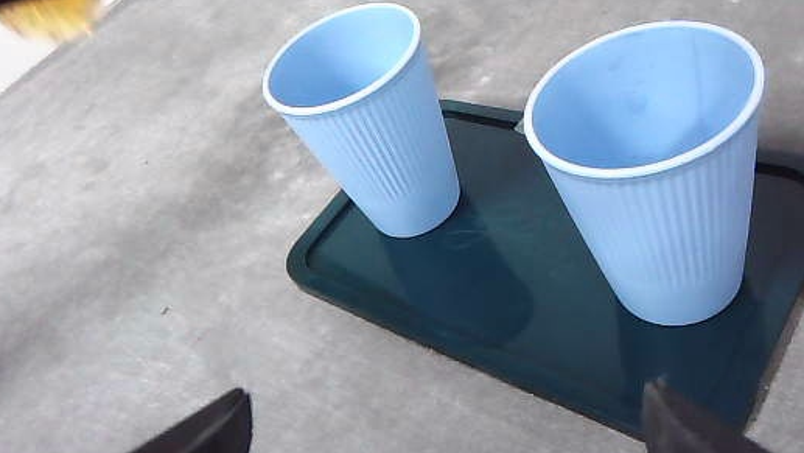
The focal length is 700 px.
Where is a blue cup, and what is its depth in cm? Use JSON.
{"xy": [643, 122], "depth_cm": 29.4}
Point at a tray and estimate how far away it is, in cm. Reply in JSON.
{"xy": [501, 288], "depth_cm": 35.2}
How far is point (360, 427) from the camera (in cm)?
33.4
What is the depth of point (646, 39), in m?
0.27
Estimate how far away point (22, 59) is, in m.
0.77
